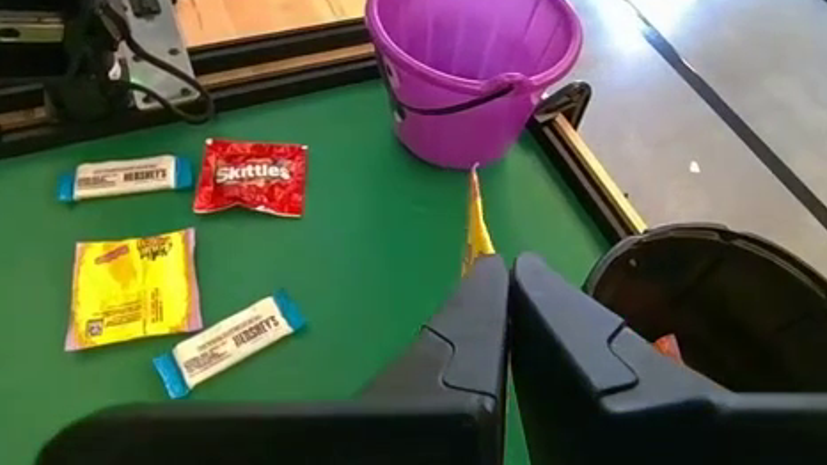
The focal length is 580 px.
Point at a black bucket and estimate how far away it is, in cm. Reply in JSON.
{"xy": [701, 284], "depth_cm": 38.1}
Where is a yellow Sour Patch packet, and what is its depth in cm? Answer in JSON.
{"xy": [133, 274], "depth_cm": 39.9}
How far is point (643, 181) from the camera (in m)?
1.735
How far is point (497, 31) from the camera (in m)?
0.527
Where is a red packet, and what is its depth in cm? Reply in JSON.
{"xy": [252, 178], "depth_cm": 46.7}
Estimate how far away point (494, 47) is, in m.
0.535
